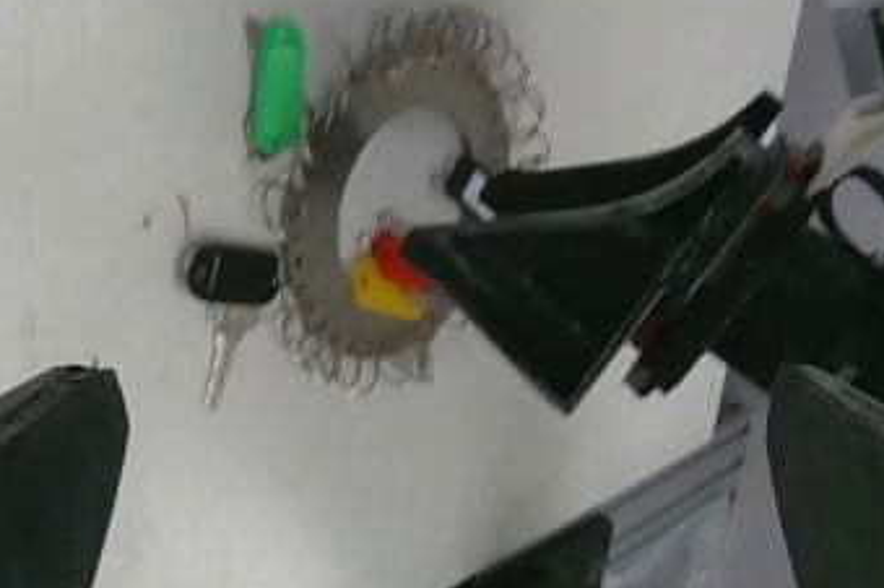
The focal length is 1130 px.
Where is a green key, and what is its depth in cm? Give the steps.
Location: (276, 53)
Edges: (273, 153), (283, 15)
Apparent size = sqrt((283 - 273)^2 + (153 - 15)^2) = 138 px
Physical size ≈ 5.0 cm
Distance from the camera = focal length * physical size / apparent size = 1130 * 5.0 / 138 = 40.9 cm
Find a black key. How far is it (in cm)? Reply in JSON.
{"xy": [230, 274], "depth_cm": 41.5}
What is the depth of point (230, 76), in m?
0.402
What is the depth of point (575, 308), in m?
0.354
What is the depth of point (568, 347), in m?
0.356
